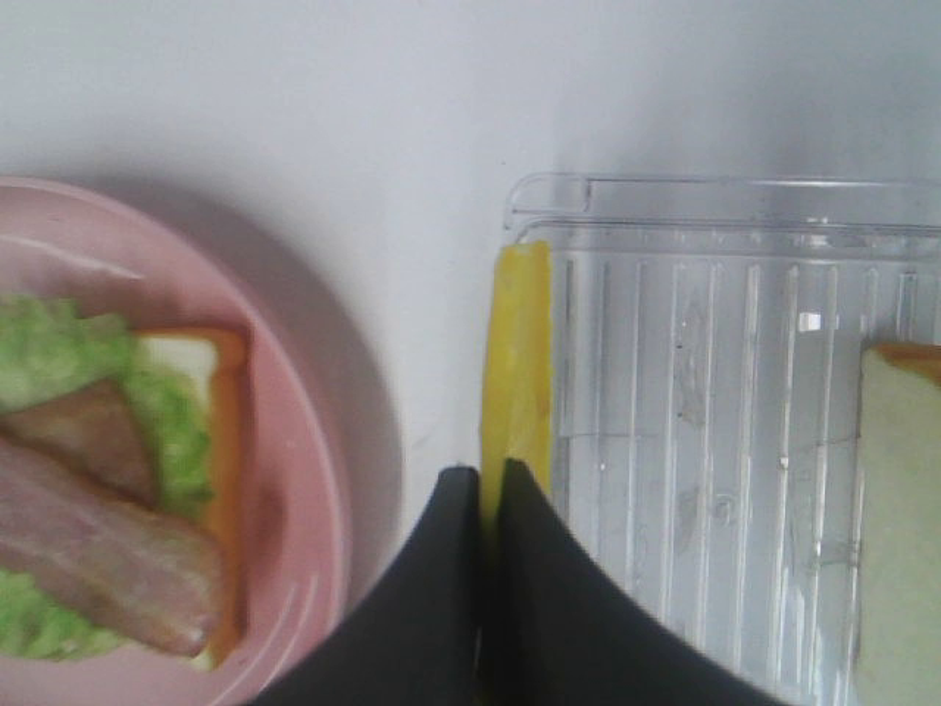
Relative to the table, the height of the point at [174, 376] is 2.6 cm.
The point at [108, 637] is 3.1 cm above the table.
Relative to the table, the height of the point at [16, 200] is 2.0 cm.
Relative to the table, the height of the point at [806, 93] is 0.0 cm.
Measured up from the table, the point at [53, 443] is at 3.3 cm.
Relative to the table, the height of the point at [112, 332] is 2.7 cm.
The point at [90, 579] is 3.6 cm above the table.
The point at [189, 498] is 2.8 cm above the table.
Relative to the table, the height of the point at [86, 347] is 2.8 cm.
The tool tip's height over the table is 12.1 cm.
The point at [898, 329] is 0.0 cm above the table.
